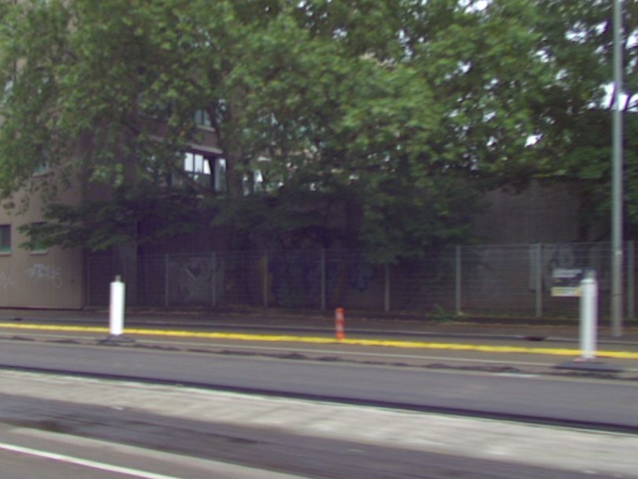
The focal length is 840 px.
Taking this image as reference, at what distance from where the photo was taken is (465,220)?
31.7 m

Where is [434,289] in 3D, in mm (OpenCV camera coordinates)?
(3745, 1638, 29372)

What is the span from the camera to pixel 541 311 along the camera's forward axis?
2665cm

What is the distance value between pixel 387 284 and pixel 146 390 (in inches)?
816

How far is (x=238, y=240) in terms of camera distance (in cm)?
3363

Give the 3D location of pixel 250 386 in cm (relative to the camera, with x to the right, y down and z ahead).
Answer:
(-89, 184, 1075)

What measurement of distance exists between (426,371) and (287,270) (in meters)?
19.8

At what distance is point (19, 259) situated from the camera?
129 ft

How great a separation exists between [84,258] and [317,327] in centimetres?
1425

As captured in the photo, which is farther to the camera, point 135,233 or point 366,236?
point 135,233

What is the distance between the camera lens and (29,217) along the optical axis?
39.0m

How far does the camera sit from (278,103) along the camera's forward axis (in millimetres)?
23682

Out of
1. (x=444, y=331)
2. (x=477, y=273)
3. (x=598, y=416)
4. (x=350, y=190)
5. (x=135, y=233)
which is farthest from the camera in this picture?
(x=135, y=233)

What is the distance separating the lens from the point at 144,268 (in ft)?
118

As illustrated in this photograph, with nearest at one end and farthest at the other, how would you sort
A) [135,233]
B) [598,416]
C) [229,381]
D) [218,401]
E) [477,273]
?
[598,416], [218,401], [229,381], [477,273], [135,233]

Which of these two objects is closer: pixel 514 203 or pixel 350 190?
pixel 350 190

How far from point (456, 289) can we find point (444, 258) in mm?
1150

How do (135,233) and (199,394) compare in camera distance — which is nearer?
(199,394)

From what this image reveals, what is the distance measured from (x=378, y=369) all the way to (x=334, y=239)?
779 inches

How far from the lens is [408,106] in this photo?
22647 millimetres

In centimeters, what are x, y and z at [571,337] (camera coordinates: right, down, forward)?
(636, 248, 2303)

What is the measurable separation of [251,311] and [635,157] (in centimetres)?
1393

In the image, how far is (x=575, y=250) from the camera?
31.4 m
